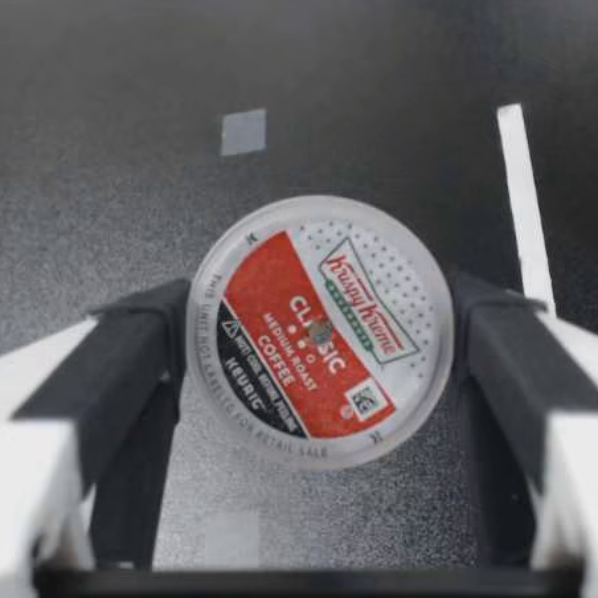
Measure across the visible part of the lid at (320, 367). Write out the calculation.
Real size ≈ 3.8 cm
Edges: (320, 196), (320, 469)
Apparent size = 469 − 196 = 273 px
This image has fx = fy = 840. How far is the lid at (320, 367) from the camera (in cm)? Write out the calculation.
Depth = focal length × real size / apparent size = 840 × 3.8 / 273 = 11.7 cm
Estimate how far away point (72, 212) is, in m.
0.345
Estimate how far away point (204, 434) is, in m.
0.288
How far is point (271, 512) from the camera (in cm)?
27.1
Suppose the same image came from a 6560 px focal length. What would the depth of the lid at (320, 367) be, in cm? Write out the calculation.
Depth = focal length × real size / apparent size = 6560 × 3.8 / 273 = 91.3 cm
